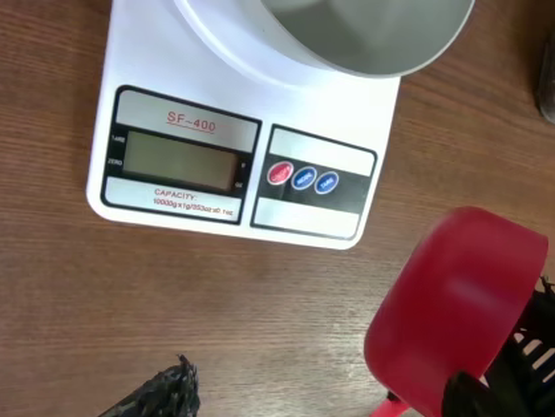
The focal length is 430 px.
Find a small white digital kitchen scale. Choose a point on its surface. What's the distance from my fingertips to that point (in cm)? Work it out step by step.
Where the fingertips would meet: at (323, 392), depth ≈ 9.5 cm
Small white digital kitchen scale: at (242, 133), depth ≈ 21.9 cm
Ahead = object depth − fingertip depth = 21.9 − 9.5 = 12.4 cm
Right of the fingertips ≈ -4.2 cm
Down from the fingertips ≈ -8.8 cm
Straight-line distance = √(ahead² + right² + down²) = √(12.4² + (-4.2)² + (-8.8)²) = 15.8 cm
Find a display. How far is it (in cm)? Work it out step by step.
Pixel: (165, 158)
Edges: (126, 150), (234, 172)
Span in the image = √((234 − 126)² + (172 − 150)²) = 110 px
Physical span ≈ 5.1 cm
Depth = focal length × physical span / span in the image = 430 × 5.1 / 110 = 19.9 cm
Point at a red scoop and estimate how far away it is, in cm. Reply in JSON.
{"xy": [457, 298], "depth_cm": 11.3}
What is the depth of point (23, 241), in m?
0.200
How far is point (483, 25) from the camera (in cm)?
30.7
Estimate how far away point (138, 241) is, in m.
0.224
